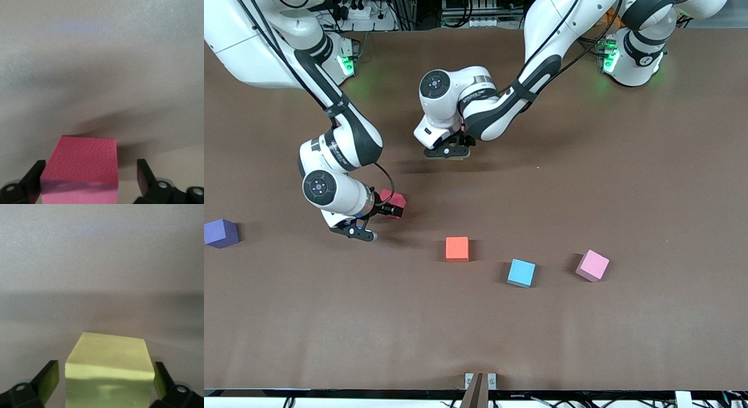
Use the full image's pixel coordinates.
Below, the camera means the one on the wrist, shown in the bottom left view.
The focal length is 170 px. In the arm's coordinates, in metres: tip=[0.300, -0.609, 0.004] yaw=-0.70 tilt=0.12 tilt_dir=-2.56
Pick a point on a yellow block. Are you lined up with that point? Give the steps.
Yellow block: at (109, 368)
Where the gripper would land: (106, 370)
Error right in the image ≈ 0.008 m
Error up in the image ≈ 0.031 m
Image right, in the arm's axes = (cos(yaw), sin(yaw)) = (cos(-0.70), sin(-0.70)) = (0.765, -0.644)
Image up, in the arm's axes = (-sin(yaw), cos(yaw)) = (0.644, 0.765)
Move = error right · image right + error up · image up = 0.008 · (0.765, -0.644) + 0.031 · (0.644, 0.765) = (0.026, 0.019) m
Target = tip + move = (0.300, -0.609) + (0.026, 0.019) = (0.326, -0.590) m
Length of the move = √(0.026² + 0.019²) = 0.032 m
Lined up (within 0.02 m)? 0.032 ≥ 0.02, so no
